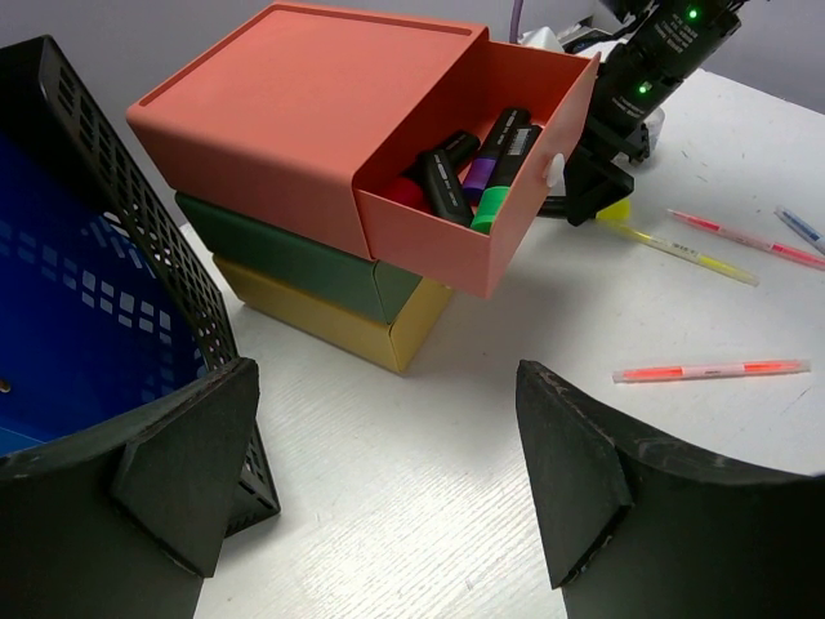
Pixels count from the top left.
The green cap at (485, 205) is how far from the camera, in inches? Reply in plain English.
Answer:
The green cap at (485, 205) sits about 12.5 inches away.
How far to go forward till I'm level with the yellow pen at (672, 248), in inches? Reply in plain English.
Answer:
It's 11.1 inches.
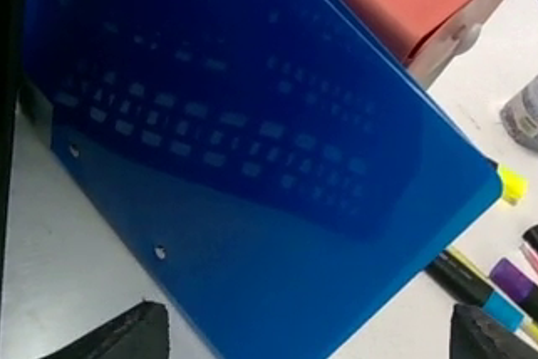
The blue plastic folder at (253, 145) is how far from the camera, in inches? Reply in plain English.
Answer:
The blue plastic folder at (253, 145) sits about 12.0 inches away.
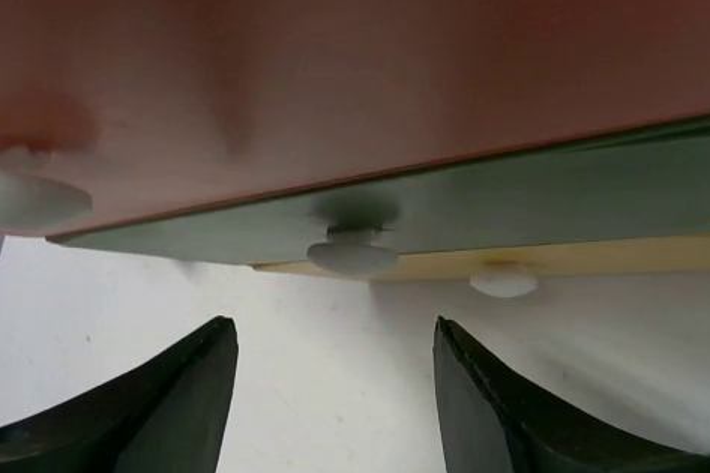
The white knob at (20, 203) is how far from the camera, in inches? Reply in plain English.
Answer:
The white knob at (20, 203) sits about 3.1 inches away.
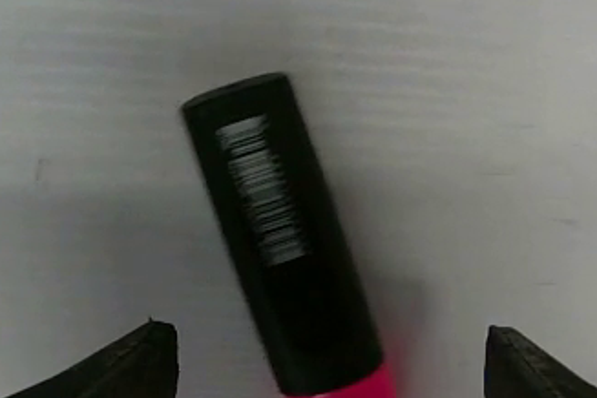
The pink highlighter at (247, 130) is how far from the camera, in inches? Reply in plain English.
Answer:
The pink highlighter at (247, 130) sits about 5.8 inches away.
